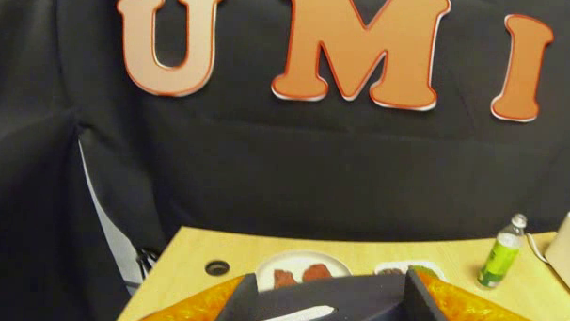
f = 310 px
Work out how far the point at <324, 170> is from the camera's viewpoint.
709 millimetres
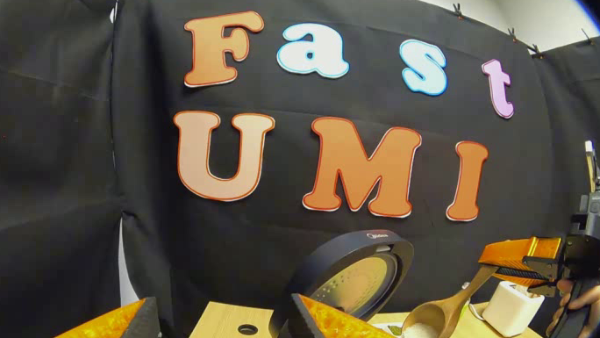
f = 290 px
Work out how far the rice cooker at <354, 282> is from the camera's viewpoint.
400 millimetres
